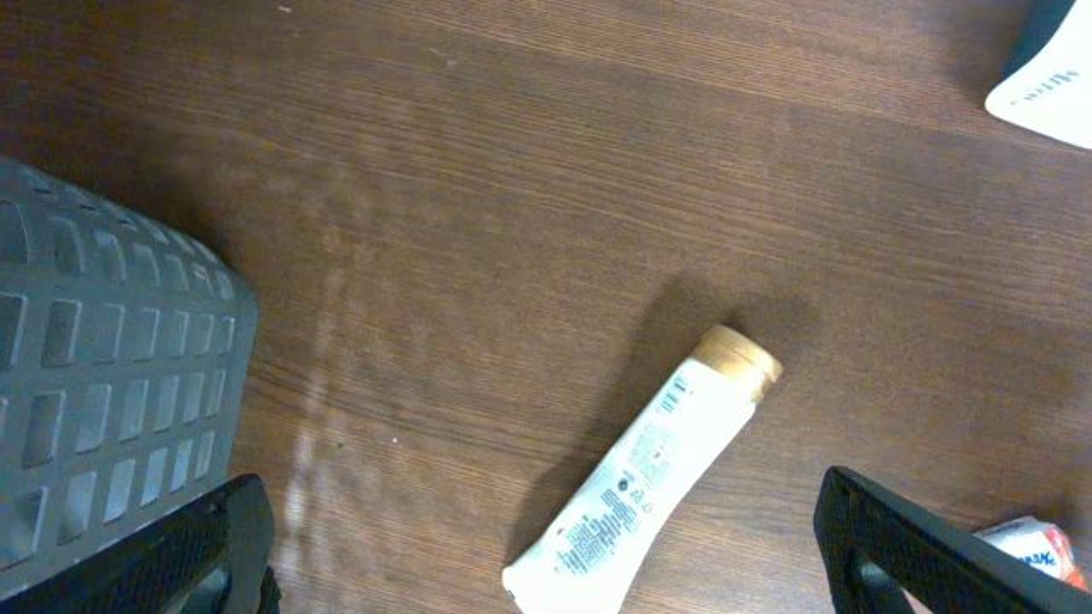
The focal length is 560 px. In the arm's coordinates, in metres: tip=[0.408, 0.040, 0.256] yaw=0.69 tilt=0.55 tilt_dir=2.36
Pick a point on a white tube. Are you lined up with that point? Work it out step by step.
White tube: at (570, 577)
Where the gripper would land: (569, 398)
Offset right in the picture ≈ 0.002 m
Offset up in the picture ≈ -0.099 m
Picture right, in the arm's axes = (cos(yaw), sin(yaw)) = (cos(0.69), sin(0.69)) = (0.771, 0.637)
Picture up, in the arm's axes = (-sin(yaw), cos(yaw)) = (-0.637, 0.771)
Move = offset right * picture right + offset up * picture up = 0.002 * (0.771, 0.637) + (-0.099) * (-0.637, 0.771) = (0.065, -0.075) m
Target = tip + move = (0.408, 0.040) + (0.065, -0.075) = (0.473, -0.035) m
Length of the move = sqrt(0.065^2 + (-0.075)^2) = 0.099 m
Lined up (within 0.02 m)? 0.099 >= 0.02, so no
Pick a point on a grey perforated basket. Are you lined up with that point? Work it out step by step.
Grey perforated basket: at (127, 307)
Where the gripper would land: (569, 398)
Offset right in the picture ≈ -0.187 m
Offset up in the picture ≈ 0.045 m
Picture right, in the arm's axes = (cos(yaw), sin(yaw)) = (cos(0.69), sin(0.69)) = (0.771, 0.637)
Picture up, in the arm's axes = (-sin(yaw), cos(yaw)) = (-0.637, 0.771)
Move = offset right * picture right + offset up * picture up = -0.187 * (0.771, 0.637) + 0.045 * (-0.637, 0.771) = (-0.173, -0.084) m
Target = tip + move = (0.408, 0.040) + (-0.173, -0.084) = (0.235, -0.044) m
Length of the move = sqrt((-0.173)^2 + (-0.084)^2) = 0.192 m
Lined up (within 0.02 m)? 0.192 >= 0.02, so no
